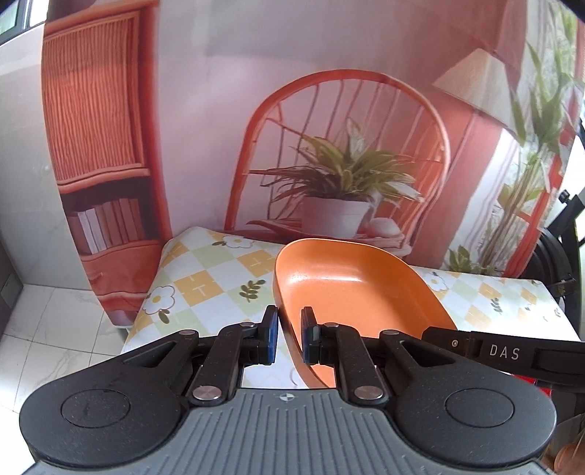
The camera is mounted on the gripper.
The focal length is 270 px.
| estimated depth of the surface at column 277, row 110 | 37.6 cm |
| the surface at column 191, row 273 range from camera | 39.2 cm |
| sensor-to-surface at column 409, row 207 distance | 54.3 cm |
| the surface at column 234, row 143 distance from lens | 40.5 cm |
